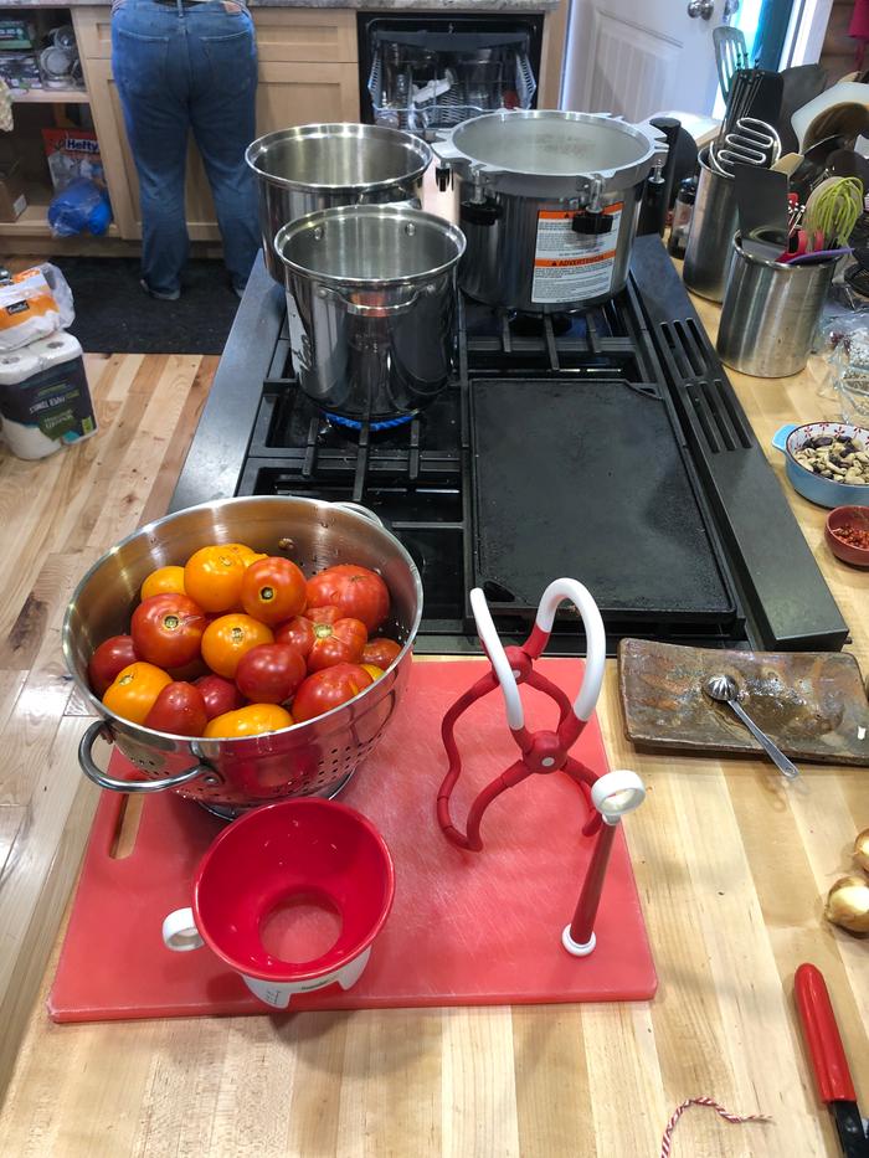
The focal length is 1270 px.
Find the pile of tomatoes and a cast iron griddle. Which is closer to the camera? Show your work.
Pile of tomatoes: at (245, 644), depth ≈ 105.4 cm
Cast iron griddle: at (590, 500), depth ≈ 135.8 cm
Compare the depths: 105.4 < 135.8
Answer: pile of tomatoes
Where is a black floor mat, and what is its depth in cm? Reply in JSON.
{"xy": [144, 314], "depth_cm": 337.5}
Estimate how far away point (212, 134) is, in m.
3.18
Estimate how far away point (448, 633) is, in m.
1.25
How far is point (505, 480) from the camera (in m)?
1.38
